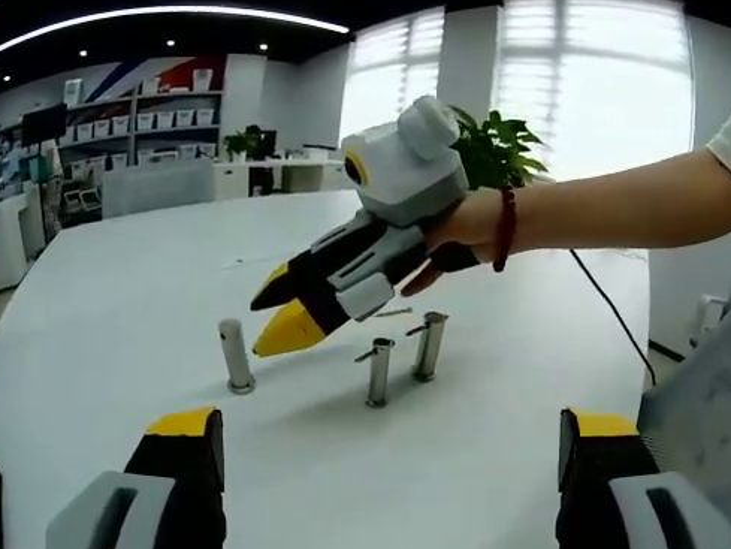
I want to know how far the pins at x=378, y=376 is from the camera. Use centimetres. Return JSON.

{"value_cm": 23.9}

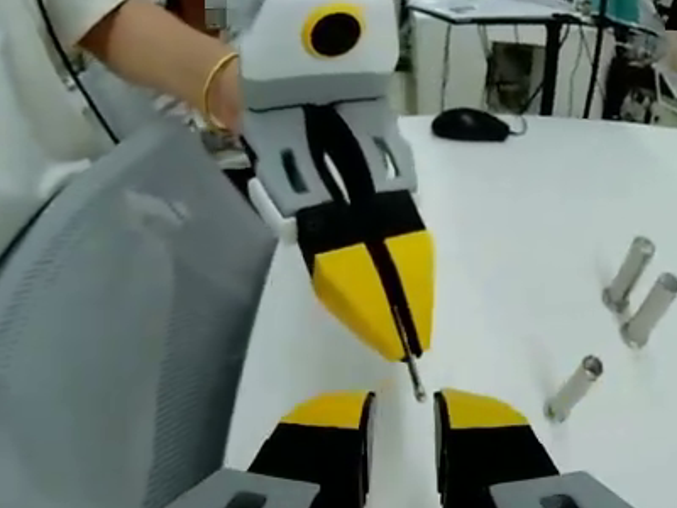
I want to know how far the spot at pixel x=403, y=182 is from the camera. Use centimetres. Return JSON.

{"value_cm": 15.6}

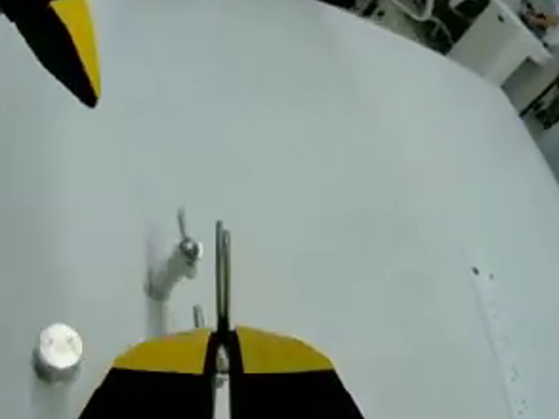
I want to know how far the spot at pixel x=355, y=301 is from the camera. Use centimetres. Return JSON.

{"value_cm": 32.6}

